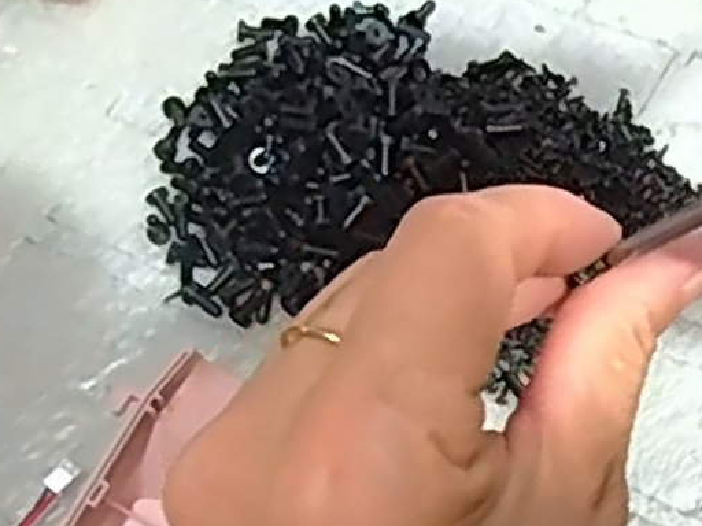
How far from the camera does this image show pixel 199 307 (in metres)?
0.328

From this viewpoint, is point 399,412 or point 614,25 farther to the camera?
point 614,25

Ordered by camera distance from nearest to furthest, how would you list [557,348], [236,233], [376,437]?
[376,437]
[557,348]
[236,233]

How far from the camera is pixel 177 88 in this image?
36.3 cm

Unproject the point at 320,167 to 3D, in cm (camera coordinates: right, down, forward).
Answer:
(-0.9, -2.8, 32.0)

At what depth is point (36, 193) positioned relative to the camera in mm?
354

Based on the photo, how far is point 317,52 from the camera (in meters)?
0.353

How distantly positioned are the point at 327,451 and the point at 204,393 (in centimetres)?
17.4

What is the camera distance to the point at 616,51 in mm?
355

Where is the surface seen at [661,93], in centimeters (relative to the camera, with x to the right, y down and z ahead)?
(10.2, -5.6, 34.7)

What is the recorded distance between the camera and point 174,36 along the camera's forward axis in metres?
0.373

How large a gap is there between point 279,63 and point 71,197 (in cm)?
8.0

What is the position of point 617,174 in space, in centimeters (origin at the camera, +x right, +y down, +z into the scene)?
(8.3, -2.8, 32.9)

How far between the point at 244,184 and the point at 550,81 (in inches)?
4.20

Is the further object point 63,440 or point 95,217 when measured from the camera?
point 95,217

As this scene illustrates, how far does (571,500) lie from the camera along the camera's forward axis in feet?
0.512

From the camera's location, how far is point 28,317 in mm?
335

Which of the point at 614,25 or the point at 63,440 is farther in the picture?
the point at 614,25

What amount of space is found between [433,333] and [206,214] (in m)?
0.207

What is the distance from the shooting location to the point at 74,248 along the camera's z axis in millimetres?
343

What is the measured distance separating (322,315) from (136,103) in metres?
0.223

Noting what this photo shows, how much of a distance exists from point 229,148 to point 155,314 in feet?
0.188

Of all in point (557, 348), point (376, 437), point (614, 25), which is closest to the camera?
point (376, 437)
